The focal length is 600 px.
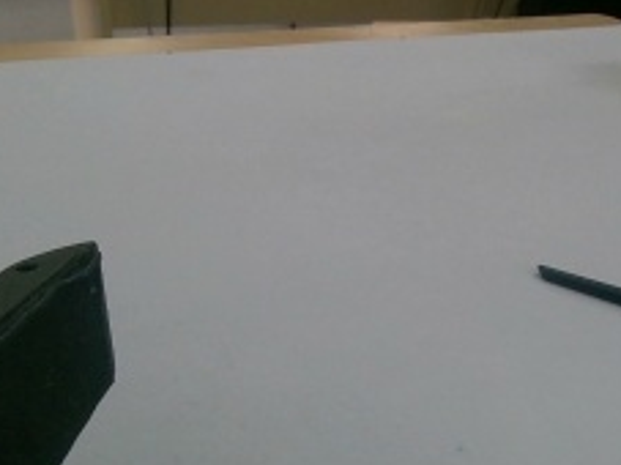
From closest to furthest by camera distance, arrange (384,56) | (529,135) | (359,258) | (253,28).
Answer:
(359,258)
(529,135)
(384,56)
(253,28)

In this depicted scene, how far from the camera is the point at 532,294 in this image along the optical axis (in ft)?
0.777

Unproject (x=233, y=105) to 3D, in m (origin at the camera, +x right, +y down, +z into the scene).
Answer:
(-0.046, -0.076, 0.364)

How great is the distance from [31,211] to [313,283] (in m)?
0.122

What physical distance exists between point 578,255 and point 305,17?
164.3 centimetres

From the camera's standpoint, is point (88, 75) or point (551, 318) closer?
point (551, 318)

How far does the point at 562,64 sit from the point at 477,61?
0.079 meters

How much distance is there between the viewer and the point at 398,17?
1.903m

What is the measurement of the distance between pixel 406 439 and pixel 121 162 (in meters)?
0.194

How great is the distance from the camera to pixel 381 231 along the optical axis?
0.265 m

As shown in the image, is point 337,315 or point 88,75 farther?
point 88,75

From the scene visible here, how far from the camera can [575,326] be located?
0.222 metres

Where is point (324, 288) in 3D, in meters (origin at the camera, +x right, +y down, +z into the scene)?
(0.006, 0.022, 0.229)

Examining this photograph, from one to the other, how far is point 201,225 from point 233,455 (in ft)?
0.375

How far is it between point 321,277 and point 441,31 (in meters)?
0.452

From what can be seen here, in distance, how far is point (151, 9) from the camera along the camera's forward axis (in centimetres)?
155.4

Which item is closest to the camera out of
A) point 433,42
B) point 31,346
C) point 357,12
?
point 31,346

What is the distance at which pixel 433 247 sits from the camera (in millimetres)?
258

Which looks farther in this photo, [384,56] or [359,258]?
[384,56]

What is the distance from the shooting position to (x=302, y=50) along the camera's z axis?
1.503 feet

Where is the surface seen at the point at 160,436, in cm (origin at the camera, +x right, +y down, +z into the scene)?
(-4.3, 5.8, 17.0)

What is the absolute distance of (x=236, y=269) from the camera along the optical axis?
0.234 m

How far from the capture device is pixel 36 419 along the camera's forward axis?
0.071 metres
